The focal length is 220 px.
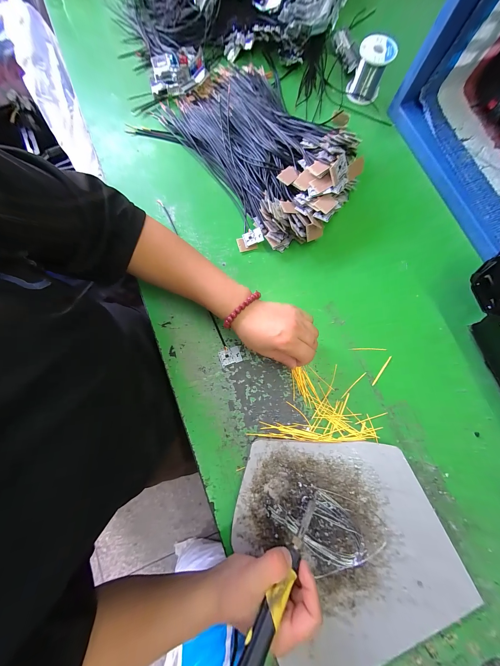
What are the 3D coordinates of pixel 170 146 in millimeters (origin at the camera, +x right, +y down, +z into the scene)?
(-152, -354, 410)

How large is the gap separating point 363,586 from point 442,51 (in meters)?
0.77

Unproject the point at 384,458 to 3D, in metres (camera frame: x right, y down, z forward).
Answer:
(0.186, 0.173, 0.298)

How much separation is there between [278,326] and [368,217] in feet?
0.93

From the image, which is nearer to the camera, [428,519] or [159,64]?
[428,519]

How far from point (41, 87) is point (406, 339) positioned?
33.93 inches

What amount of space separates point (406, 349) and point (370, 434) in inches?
5.61

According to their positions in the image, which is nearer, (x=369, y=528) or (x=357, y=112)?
(x=369, y=528)

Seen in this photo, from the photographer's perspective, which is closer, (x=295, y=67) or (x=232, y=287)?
(x=232, y=287)

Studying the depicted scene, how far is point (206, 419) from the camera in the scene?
0.32 metres

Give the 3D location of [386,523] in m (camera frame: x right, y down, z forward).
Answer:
(0.180, 0.250, 0.284)

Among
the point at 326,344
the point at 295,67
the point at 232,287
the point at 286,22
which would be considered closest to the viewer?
the point at 232,287

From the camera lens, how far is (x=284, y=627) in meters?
0.20

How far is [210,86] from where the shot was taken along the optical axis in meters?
0.42

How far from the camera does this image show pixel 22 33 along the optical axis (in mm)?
482

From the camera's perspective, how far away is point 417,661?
0.869ft

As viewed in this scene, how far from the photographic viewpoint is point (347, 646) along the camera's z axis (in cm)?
25.6

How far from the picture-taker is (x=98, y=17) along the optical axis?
49.6 centimetres

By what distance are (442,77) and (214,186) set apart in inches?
17.04

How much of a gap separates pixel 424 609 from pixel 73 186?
2.064ft

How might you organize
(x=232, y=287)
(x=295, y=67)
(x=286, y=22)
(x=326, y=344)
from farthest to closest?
(x=295, y=67) > (x=286, y=22) > (x=326, y=344) > (x=232, y=287)

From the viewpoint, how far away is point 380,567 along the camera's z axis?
274 millimetres

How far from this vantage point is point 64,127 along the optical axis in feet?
1.52
